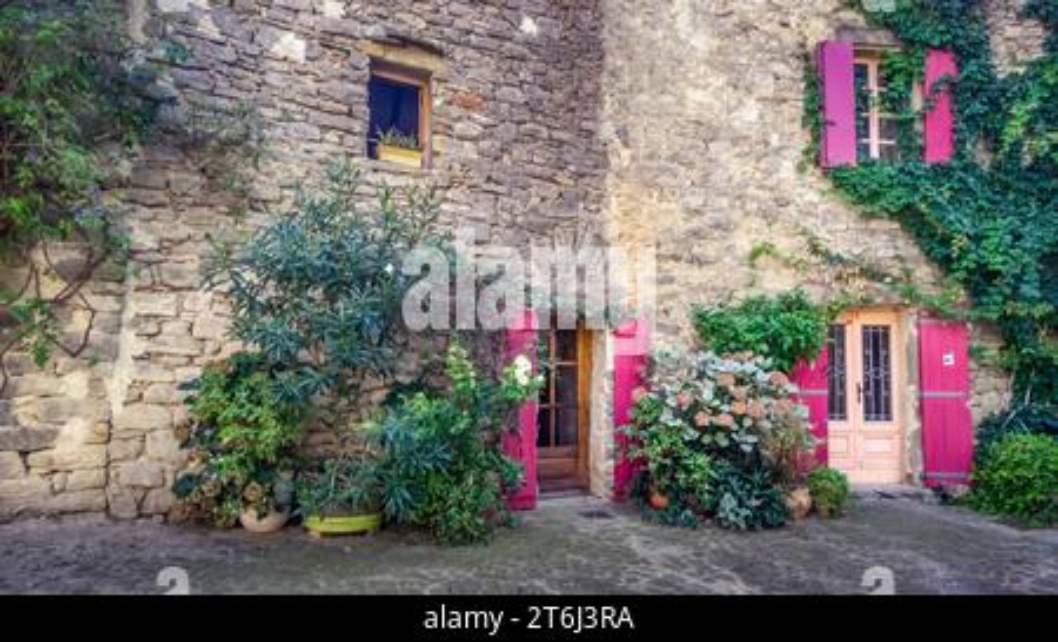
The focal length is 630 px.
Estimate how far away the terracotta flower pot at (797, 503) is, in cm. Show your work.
Edge pixels: (799, 486), (799, 519)
Real span ≈ 31.0 cm
Apparent span = 519 - 486 = 33 px
Depth = focal length · real span / apparent span = 630 · 31.0 / 33 = 591.8 cm
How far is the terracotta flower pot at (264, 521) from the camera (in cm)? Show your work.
Edge pixels: (239, 517), (288, 520)
Real span ≈ 37.6 cm
Apparent span = √((288 - 239)² + (520 - 517)²) = 49 px
Depth = focal length · real span / apparent span = 630 · 37.6 / 49 = 483.4 cm
